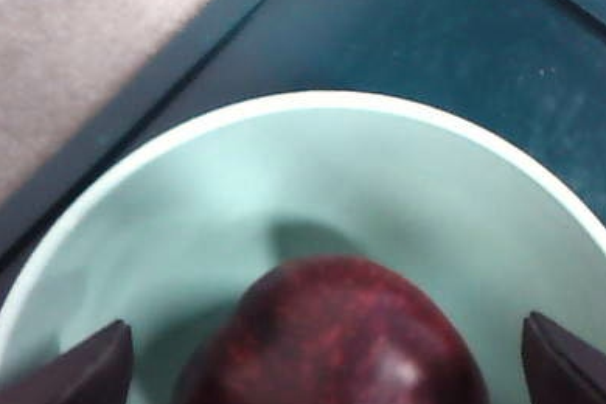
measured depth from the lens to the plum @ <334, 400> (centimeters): 12
